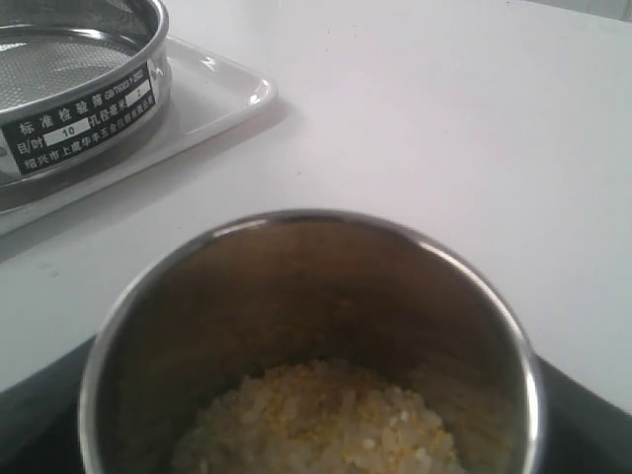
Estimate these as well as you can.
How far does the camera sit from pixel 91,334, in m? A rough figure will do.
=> 0.18
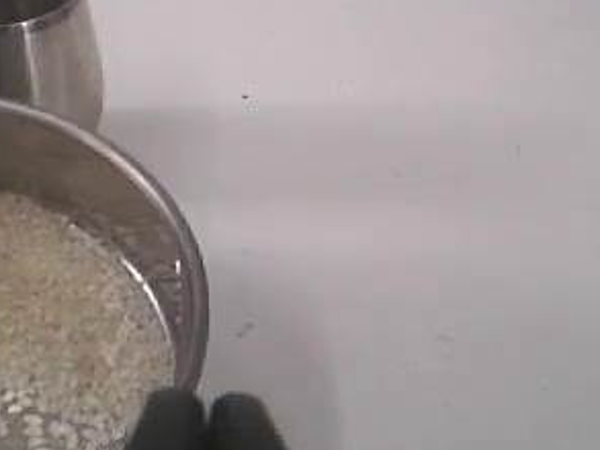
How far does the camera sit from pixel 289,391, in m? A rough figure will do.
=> 0.34
